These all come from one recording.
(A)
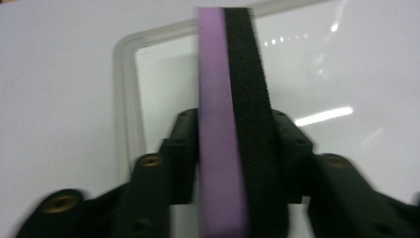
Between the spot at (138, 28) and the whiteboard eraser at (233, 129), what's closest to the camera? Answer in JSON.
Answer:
{"answer": "whiteboard eraser at (233, 129)"}
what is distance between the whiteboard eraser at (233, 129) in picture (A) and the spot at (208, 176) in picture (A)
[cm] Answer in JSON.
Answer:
{"answer_cm": 1.9}
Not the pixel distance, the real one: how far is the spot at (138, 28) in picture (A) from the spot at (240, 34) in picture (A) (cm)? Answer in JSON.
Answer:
{"answer_cm": 13.5}
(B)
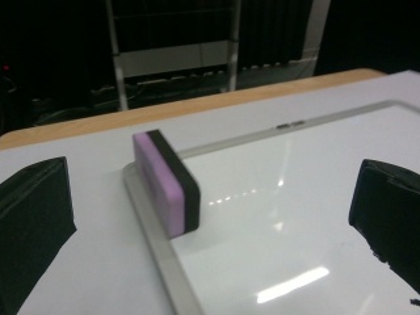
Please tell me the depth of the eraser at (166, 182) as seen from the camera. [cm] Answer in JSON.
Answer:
{"answer_cm": 22.1}
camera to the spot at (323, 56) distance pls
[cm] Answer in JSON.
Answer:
{"answer_cm": 148.1}
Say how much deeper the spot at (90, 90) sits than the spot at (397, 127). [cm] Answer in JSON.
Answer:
{"answer_cm": 116.2}
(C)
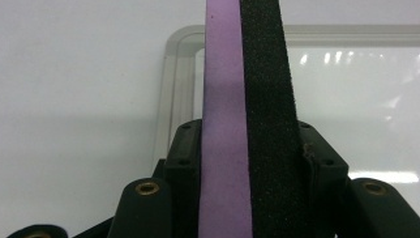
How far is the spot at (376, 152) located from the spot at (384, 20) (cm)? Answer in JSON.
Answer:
{"answer_cm": 10.6}
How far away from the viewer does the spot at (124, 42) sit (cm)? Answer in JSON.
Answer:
{"answer_cm": 18.3}
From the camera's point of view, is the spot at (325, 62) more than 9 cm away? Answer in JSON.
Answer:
{"answer": true}
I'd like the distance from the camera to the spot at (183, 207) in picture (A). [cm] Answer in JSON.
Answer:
{"answer_cm": 10.1}
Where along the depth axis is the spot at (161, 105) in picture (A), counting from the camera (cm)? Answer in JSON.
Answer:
{"answer_cm": 14.4}
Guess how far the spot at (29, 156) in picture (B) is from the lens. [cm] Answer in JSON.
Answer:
{"answer_cm": 34.3}
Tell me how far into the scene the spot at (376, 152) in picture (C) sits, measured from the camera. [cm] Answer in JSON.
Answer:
{"answer_cm": 12.7}
